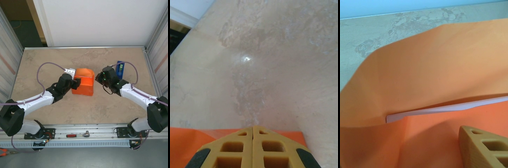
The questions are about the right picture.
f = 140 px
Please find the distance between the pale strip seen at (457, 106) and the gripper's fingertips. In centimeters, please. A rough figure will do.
4
